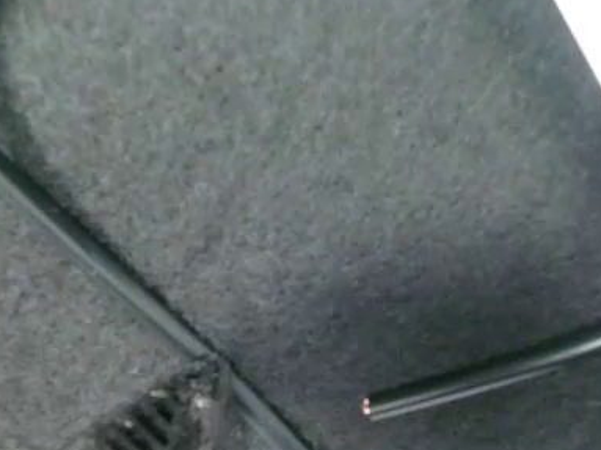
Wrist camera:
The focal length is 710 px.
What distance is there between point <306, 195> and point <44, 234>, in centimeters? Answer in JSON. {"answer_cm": 3.9}
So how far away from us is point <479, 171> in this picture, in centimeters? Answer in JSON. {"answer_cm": 10.2}
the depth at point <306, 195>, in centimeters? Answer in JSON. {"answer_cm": 10.3}
